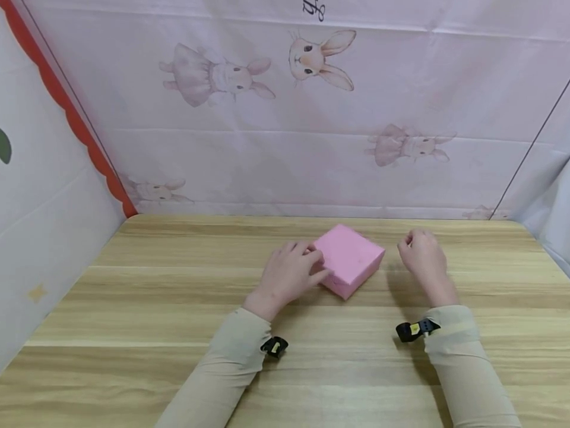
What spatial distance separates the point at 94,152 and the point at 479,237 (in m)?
0.896

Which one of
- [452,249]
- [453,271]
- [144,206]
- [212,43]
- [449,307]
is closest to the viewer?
[449,307]

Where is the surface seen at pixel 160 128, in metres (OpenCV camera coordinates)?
(-0.242, -0.186, 0.600)

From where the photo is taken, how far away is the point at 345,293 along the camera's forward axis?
52.3 centimetres

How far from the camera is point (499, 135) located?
0.555m

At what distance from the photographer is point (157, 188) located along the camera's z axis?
0.712m

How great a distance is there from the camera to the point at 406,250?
48.5cm

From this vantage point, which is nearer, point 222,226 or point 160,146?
point 160,146

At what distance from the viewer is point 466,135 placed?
1.847 ft

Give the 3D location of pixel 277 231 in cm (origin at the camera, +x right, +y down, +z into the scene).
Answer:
(-1.7, 4.8, 69.9)

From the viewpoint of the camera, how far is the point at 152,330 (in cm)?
51.5

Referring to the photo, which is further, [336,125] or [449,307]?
[336,125]

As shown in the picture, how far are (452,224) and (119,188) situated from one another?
81.8 centimetres

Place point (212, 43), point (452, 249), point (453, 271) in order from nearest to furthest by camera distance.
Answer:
point (212, 43), point (453, 271), point (452, 249)

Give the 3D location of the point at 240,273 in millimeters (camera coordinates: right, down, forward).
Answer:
(-88, 135, 599)

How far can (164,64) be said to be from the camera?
0.516m

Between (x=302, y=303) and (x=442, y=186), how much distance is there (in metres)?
0.449

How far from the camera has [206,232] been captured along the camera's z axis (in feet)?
2.302

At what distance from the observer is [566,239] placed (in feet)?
1.785

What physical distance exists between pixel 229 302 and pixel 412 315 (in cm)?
33.9

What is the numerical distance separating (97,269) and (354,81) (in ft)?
2.130

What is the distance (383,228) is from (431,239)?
216 mm

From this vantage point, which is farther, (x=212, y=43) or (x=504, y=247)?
(x=504, y=247)
